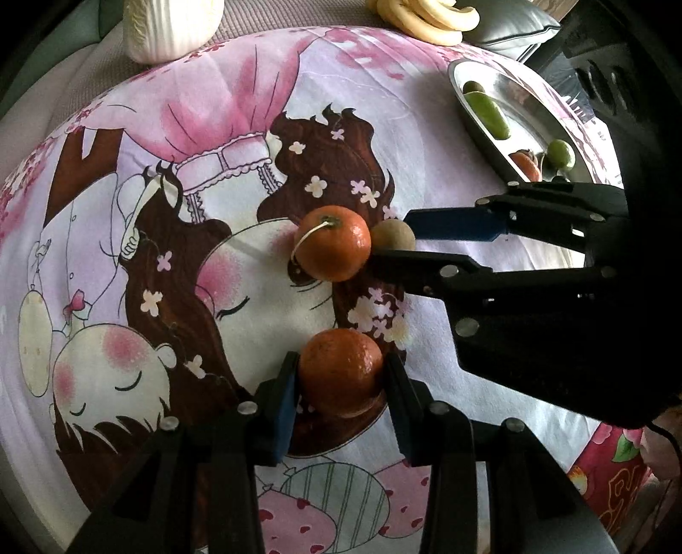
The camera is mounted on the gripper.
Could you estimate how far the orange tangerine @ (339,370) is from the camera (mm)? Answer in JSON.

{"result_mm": 100}

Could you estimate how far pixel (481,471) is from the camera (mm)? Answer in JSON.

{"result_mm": 133}

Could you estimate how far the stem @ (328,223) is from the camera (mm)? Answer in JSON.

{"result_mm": 114}

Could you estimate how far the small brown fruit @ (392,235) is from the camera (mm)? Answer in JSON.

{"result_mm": 131}

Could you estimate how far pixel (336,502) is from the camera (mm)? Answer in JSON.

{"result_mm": 115}

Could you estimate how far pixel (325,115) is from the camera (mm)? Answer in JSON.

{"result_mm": 155}

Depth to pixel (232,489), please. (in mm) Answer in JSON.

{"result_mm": 45}

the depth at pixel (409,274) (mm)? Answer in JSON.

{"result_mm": 115}

